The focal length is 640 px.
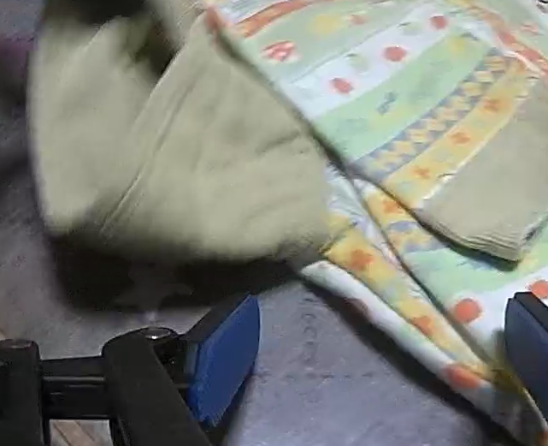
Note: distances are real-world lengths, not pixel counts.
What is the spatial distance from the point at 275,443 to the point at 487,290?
7.8cm

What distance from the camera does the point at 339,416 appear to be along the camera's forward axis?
165 millimetres

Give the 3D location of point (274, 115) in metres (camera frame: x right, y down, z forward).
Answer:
(0.000, -0.032, 0.189)

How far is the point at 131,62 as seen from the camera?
164 mm

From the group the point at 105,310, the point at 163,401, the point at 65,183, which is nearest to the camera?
the point at 163,401

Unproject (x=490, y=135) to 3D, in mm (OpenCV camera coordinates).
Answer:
(79, -32, 223)

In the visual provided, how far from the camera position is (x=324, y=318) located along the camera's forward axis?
185 mm

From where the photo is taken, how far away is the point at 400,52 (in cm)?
24.1

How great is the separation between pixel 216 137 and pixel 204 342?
0.261 feet

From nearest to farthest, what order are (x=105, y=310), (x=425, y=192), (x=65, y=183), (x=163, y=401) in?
(x=163, y=401), (x=65, y=183), (x=105, y=310), (x=425, y=192)

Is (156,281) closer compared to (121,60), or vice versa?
(121,60)

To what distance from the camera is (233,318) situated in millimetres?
125

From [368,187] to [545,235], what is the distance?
6.3cm

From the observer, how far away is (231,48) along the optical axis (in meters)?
0.237

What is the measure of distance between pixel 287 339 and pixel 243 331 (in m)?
0.051

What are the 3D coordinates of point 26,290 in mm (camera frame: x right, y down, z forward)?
(-75, 22, 182)

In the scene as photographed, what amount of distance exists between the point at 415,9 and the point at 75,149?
17.2 cm

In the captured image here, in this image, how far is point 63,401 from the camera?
3.42 inches

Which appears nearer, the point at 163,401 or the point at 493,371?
the point at 163,401

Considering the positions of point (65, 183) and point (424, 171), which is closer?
point (65, 183)

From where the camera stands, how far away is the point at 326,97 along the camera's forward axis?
0.731 feet

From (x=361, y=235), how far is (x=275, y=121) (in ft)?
0.142

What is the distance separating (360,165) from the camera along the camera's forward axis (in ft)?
0.680
